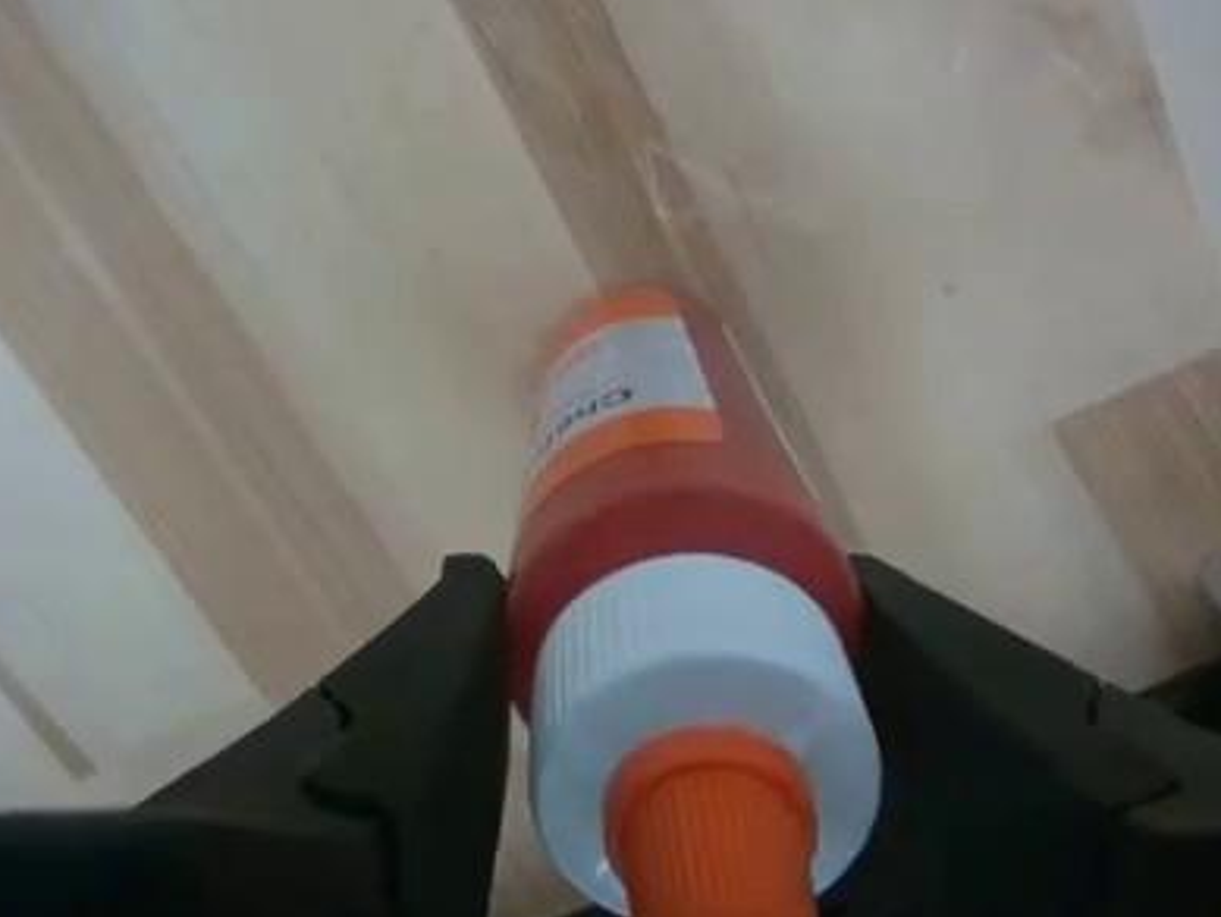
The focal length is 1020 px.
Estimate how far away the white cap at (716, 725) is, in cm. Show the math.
Actual size ≈ 2.5 cm
Edge pixels: (532, 747), (865, 709)
Size in the image = √((865 - 532)² + (747 - 709)²) = 335 px
Distance = focal length · actual size / size in the image = 1020 · 2.5 / 335 = 7.6 cm
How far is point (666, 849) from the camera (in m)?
0.069
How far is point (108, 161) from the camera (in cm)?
15.5
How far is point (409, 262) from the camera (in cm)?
16.0
